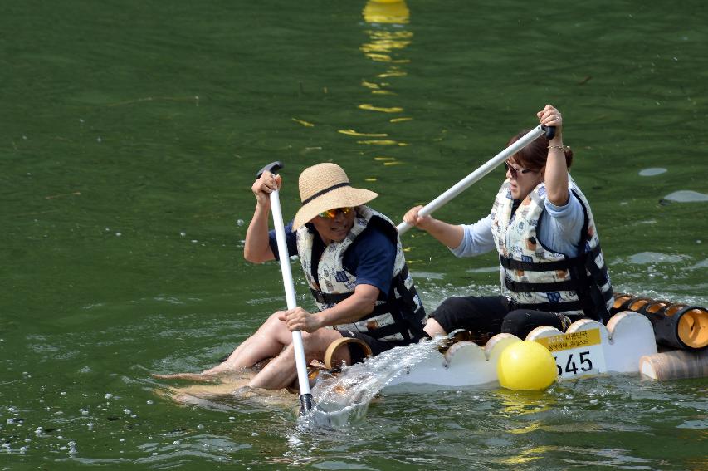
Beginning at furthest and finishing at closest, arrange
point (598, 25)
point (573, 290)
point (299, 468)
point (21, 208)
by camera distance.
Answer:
point (598, 25)
point (21, 208)
point (573, 290)
point (299, 468)

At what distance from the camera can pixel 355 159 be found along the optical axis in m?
20.3

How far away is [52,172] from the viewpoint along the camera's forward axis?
64.5 feet

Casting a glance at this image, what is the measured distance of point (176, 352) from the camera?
44.5 ft

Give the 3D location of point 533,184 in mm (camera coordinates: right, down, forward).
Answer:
(893, -252, 12273)

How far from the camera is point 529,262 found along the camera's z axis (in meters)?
12.3

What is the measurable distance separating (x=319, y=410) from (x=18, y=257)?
18.5ft

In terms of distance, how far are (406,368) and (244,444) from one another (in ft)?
4.47

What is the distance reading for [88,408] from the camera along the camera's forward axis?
11.8 meters

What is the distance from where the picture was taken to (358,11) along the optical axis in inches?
1186

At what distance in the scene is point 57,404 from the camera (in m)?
11.9

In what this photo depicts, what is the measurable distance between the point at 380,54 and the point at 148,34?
269 centimetres

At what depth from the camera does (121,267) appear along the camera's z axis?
639 inches

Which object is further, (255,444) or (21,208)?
(21,208)

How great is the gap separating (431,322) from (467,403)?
3.60ft

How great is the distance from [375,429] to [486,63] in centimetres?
1479

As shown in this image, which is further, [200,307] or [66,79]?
[66,79]

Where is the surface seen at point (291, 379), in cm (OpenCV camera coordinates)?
(-30, 69, 1188)

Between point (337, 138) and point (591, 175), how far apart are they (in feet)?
9.02

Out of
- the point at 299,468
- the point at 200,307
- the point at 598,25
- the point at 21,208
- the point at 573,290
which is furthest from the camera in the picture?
the point at 598,25

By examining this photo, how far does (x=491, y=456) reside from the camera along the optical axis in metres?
10.4

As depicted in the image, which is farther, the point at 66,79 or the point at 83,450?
the point at 66,79

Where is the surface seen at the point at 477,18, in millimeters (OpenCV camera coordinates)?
(1467, -2570, 29219)
